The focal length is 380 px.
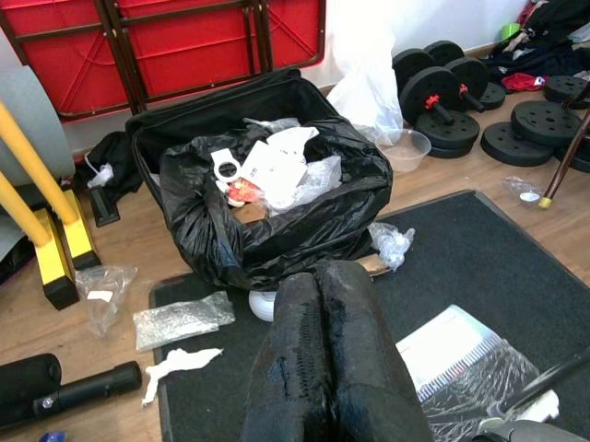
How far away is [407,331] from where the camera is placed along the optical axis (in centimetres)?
78.9

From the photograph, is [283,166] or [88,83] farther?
[88,83]

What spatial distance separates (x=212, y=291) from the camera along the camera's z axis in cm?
86.7

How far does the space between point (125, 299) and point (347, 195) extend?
566 millimetres

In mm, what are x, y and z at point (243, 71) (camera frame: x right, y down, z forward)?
(-182, -476, 1174)

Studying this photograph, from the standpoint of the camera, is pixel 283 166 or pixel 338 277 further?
pixel 283 166

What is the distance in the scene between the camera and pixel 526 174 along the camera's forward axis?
1.16m

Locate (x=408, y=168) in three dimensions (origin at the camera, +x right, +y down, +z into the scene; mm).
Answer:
(340, -165, 1174)

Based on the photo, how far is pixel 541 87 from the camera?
1507 mm

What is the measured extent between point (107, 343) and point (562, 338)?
3.172 feet

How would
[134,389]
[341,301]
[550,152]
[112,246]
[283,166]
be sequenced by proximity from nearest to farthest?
1. [341,301]
2. [134,389]
3. [283,166]
4. [112,246]
5. [550,152]

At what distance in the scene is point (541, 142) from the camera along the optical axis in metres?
1.19

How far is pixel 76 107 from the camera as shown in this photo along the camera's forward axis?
1.02 metres

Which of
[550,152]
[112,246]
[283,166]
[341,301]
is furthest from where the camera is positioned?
[550,152]

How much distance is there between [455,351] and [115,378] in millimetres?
666

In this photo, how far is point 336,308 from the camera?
0.07 metres

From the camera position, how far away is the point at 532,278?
883 millimetres

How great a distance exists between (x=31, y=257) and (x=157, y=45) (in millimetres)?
660

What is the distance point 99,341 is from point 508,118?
4.913ft

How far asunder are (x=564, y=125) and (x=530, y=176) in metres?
0.24

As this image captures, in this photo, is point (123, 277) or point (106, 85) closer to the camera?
point (123, 277)

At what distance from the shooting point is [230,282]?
718mm

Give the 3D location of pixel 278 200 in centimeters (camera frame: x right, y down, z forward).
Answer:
(-5.0, -4.7, 83.9)
